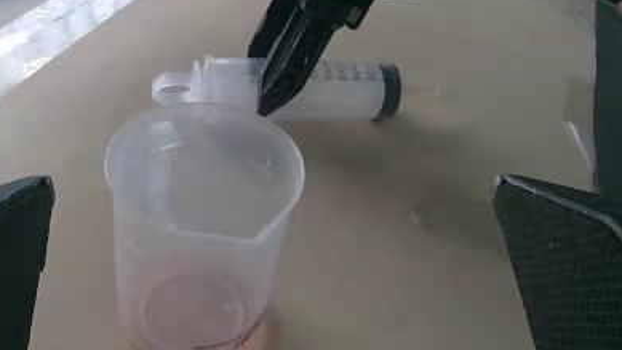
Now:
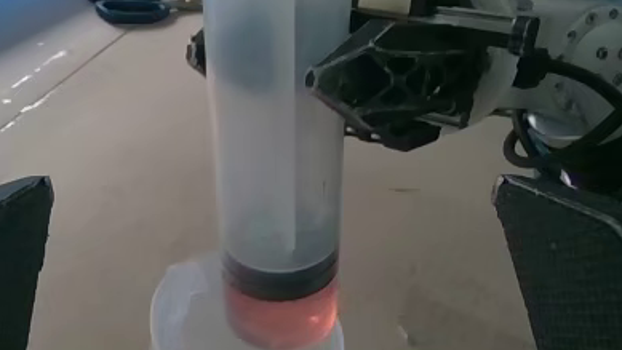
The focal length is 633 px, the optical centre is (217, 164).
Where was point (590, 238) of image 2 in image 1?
on the gripper
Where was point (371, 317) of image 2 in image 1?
[386, 200]
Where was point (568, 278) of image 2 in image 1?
on the gripper
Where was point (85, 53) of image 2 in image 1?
out of view
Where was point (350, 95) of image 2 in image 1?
moved
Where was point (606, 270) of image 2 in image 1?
on the gripper
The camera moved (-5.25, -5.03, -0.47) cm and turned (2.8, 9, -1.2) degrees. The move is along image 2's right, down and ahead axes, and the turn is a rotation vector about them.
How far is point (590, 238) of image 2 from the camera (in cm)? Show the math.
Match in image 1: it moves with the camera, so can't triangulate
Depth ≈ 7.7 cm
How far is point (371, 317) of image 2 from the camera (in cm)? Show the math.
Match in image 1: (386, 200)
Lens distortion: small
Without the rotation = (386, 200) rotated by (-2.8, -9, 1.2) degrees = (282, 232)
Shift in x = 282 − 371 = -89 px
Pixels from centre = 282 − 217 = 65 px
Depth = (focal length × move right − pixels from centre × move ahead) ÷ shift = (633 × (-5.25) − 65 × (-0.47)) ÷ (-89) = (-3323.25 − (-30.55)) ÷ (-89) = -3292.7 ÷ (-89) = 37.0 cm
